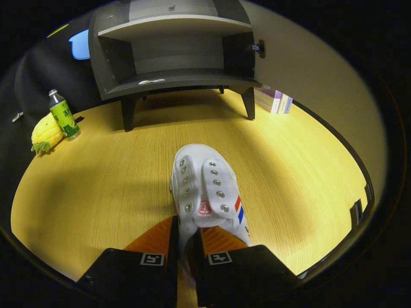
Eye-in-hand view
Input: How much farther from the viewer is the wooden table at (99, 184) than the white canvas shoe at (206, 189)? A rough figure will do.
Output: 6 cm.
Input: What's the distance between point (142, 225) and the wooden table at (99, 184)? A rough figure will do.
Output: 12 cm.
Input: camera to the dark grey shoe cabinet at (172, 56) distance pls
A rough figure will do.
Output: 40 cm.
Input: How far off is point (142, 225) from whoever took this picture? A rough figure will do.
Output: 15 cm.
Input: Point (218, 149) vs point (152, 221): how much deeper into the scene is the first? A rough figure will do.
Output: 12 cm.
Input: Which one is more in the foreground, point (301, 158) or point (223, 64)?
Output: Point (301, 158).
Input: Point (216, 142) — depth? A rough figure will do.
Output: 29 cm.
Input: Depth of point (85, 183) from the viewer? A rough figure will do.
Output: 18 cm.
